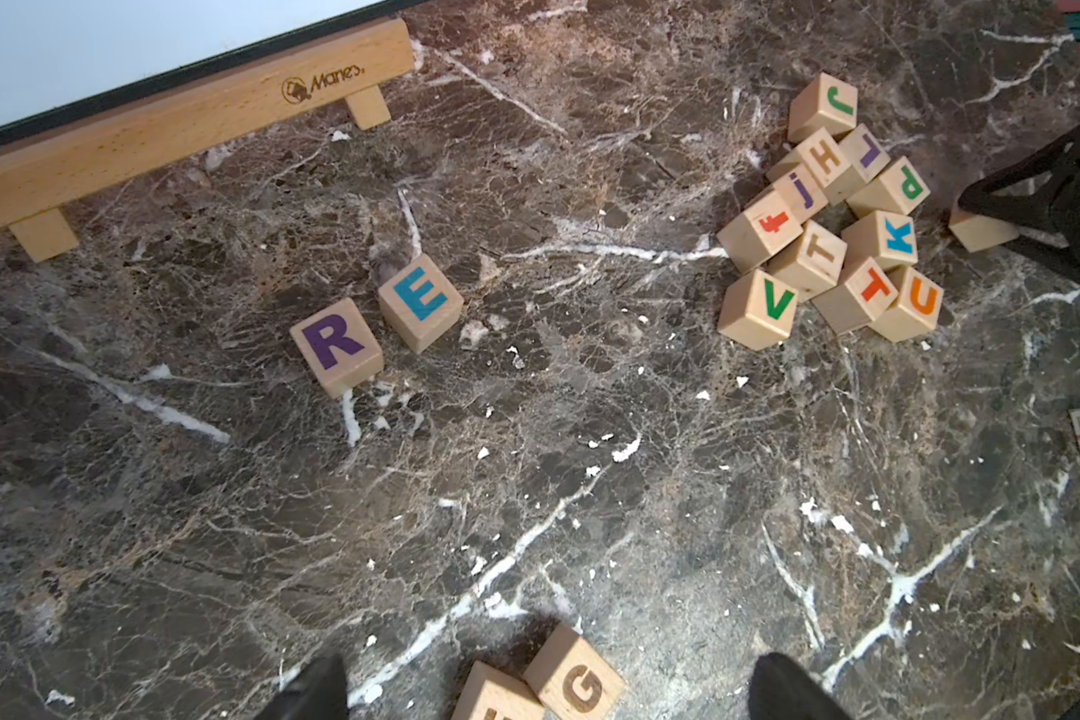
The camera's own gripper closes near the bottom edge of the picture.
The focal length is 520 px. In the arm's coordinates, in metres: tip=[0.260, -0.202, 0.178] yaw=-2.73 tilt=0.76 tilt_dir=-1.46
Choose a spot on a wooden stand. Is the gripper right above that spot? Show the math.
Wooden stand: pixel (8, 188)
Going straight down, the gripper lands at: (451, 583)
Gap right in the image ≈ -0.168 m
Gap up in the image ≈ 0.135 m
Image right, in the arm's axes = (cos(yaw), sin(yaw)) = (cos(-2.73), sin(-2.73)) = (-0.916, -0.400)
Image up, in the arm's axes = (-sin(yaw), cos(yaw)) = (0.400, -0.916)
Move = gap right · image right + gap up · image up = -0.168 · (-0.916, -0.400) + 0.135 · (0.400, -0.916) = (0.208, -0.056) m
Target = tip + move = (0.260, -0.202) + (0.208, -0.056) = (0.468, -0.258) m
Distance to move = √(0.208² + (-0.056)²) = 0.215 m
Lined up (within 0.02 m)? 0.215 ≥ 0.02, so no
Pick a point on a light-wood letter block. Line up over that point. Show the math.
Light-wood letter block: pixel (336, 342)
Going straight down, the gripper lands at: (451, 583)
Gap right in the image ≈ -0.058 m
Gap up in the image ≈ 0.098 m
Image right, in the arm's axes = (cos(yaw), sin(yaw)) = (cos(-2.73), sin(-2.73)) = (-0.916, -0.400)
Image up, in the arm's axes = (-sin(yaw), cos(yaw)) = (0.400, -0.916)
Move = gap right · image right + gap up · image up = -0.058 · (-0.916, -0.400) + 0.098 · (0.400, -0.916) = (0.092, -0.067) m
Target = tip + move = (0.260, -0.202) + (0.092, -0.067) = (0.352, -0.269) m
Distance to move = √(0.092² + (-0.067)²) = 0.114 m
Lined up before the move (within 0.02 m)? 0.114 ≥ 0.02, so no
